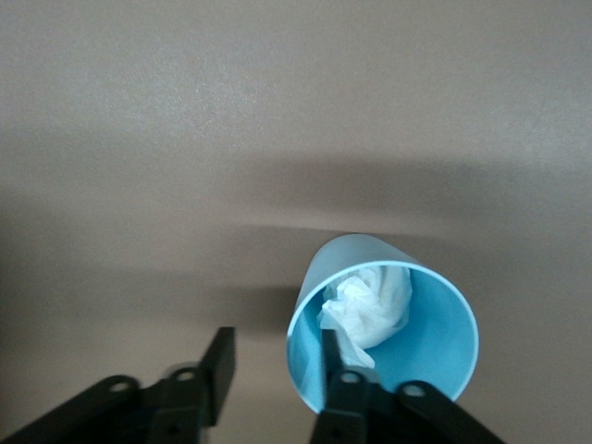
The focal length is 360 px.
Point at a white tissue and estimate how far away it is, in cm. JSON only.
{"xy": [366, 301], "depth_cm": 18.0}
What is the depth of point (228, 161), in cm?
20.4
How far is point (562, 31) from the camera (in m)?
0.188
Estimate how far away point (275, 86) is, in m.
0.195
